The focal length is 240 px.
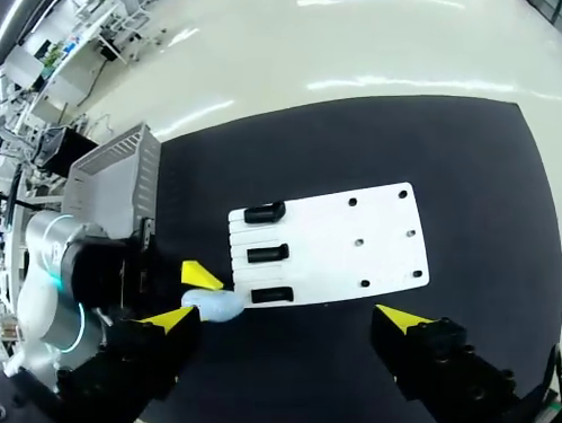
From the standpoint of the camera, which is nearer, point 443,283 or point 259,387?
point 443,283

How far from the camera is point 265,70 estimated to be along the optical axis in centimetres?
149.1

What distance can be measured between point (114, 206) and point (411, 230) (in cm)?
62.7

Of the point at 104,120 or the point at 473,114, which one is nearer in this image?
the point at 473,114

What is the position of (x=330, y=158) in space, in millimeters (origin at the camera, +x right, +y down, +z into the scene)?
(80, -87, 377)

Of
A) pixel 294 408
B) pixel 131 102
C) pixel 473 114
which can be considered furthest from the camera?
pixel 131 102

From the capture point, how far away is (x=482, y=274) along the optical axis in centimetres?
27.1

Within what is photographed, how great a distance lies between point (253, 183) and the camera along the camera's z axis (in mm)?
398

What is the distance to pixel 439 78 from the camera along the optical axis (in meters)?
1.144

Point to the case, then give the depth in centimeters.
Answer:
(215, 303), 18.2 centimeters

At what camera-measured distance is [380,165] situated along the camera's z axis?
1.166 ft

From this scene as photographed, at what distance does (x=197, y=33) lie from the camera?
1925mm

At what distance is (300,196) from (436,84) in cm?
148.0

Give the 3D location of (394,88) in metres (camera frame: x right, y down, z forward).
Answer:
(0.681, -0.771, 1.206)

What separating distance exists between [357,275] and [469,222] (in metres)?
0.210

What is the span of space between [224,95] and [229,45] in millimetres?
667

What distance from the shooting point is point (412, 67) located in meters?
1.214

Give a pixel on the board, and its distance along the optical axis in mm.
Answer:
(341, 240), 336 mm

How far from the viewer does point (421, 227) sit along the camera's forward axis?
12.48 inches
